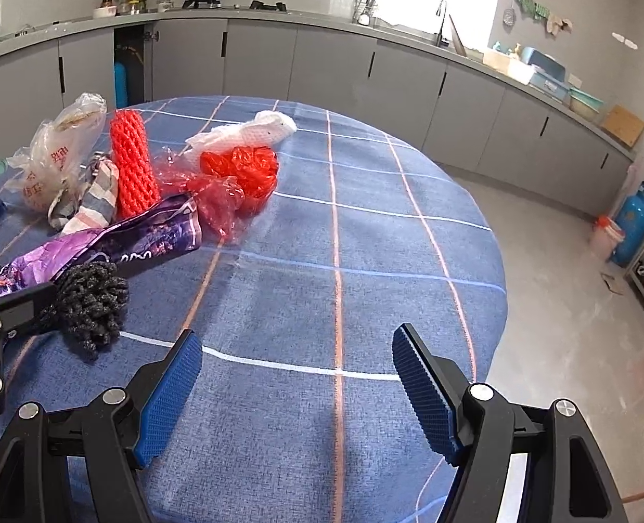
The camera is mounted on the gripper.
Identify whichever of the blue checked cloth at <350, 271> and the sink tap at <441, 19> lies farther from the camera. The sink tap.
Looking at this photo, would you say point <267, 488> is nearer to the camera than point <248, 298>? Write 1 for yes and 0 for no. 1
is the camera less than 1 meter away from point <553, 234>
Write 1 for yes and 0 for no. 0
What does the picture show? A gripper faces a table with a blue checked cloth and a pile of plastic bags, red netting and other items, with grey kitchen cabinets behind.
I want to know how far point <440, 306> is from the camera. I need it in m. Approximately 0.224 meters.
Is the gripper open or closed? The gripper is open.
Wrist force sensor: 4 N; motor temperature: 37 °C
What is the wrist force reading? The wrist force reading is 4 N.
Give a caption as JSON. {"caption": "Assorted bags and packaging on a cloth-covered table in a kitchen"}
